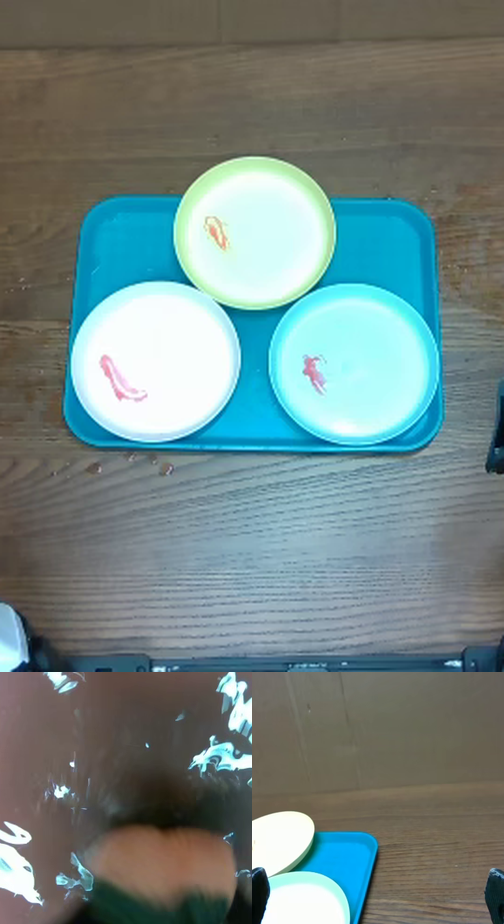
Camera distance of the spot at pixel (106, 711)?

74 millimetres

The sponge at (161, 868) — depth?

71 millimetres

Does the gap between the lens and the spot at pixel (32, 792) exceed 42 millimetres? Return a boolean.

True

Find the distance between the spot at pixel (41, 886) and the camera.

93 millimetres

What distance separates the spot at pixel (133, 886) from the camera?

71 millimetres

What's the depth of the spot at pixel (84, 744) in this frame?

77 millimetres

